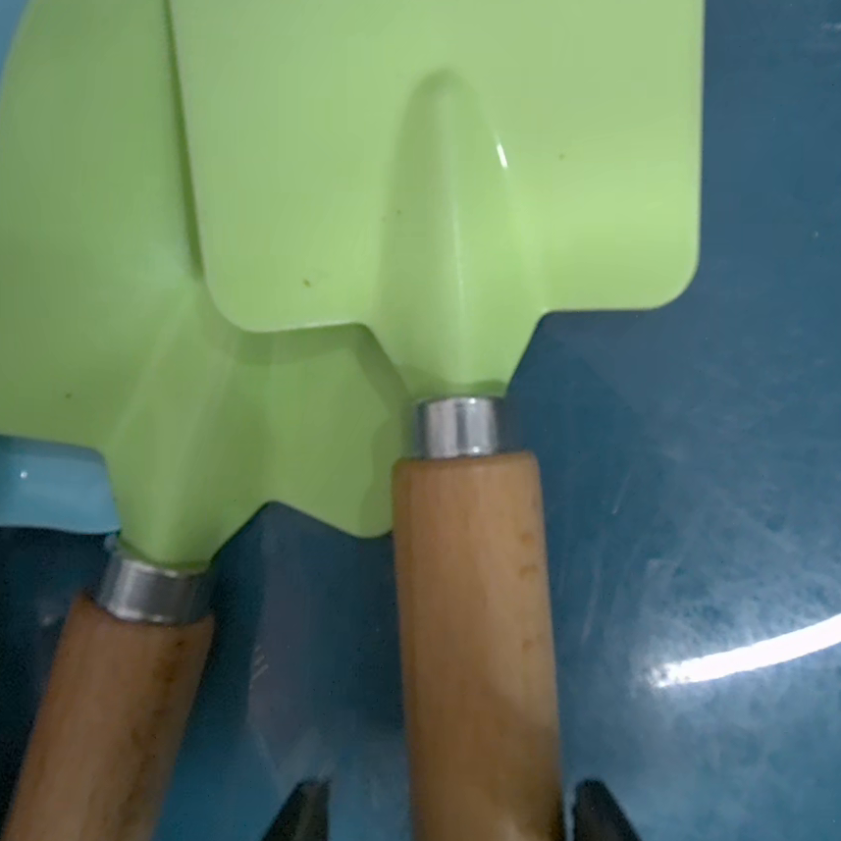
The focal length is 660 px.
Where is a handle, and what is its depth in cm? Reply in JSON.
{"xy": [466, 799], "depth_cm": 7.9}
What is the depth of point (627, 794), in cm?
12.0
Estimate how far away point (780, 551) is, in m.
0.110
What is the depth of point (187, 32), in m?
0.085
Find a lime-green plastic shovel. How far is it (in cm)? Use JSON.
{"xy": [93, 352], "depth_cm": 9.6}
